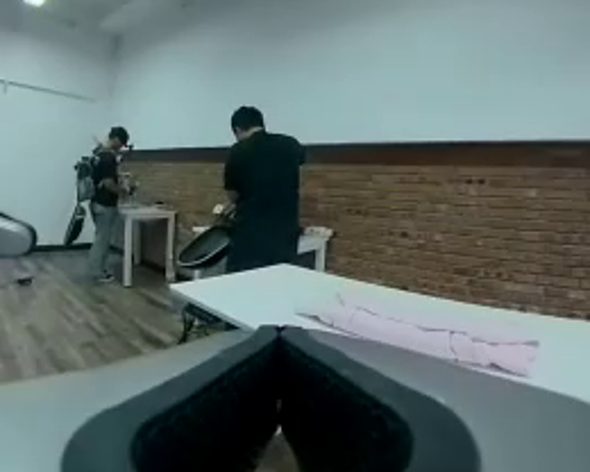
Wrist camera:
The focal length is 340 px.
In the depth comparison of the surface at x=280, y=209 and the surface at x=298, y=100, the closer one is the surface at x=280, y=209.
From the lens, the surface at x=230, y=76 is about 2.8 metres away.
The image puts the surface at x=527, y=87 at a depth of 1.5 metres.
How much farther the surface at x=230, y=69 is than the surface at x=529, y=336 from the camera: 1.9 metres.
The distance from the camera to the surface at x=414, y=48 is 1.9 metres.
The distance separating the surface at x=230, y=69 and the surface at x=414, y=48 is roughly 1.7 metres.
The surface at x=280, y=209 and the surface at x=529, y=336 are 1.2 metres apart.
